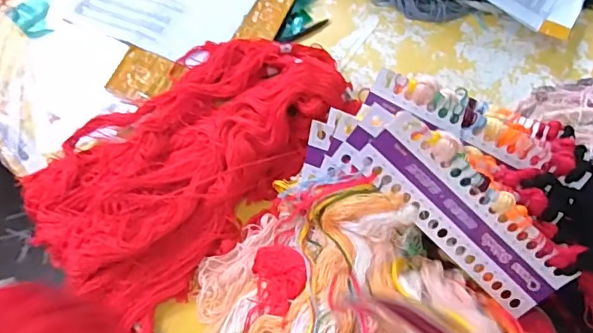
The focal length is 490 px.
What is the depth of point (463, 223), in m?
0.493
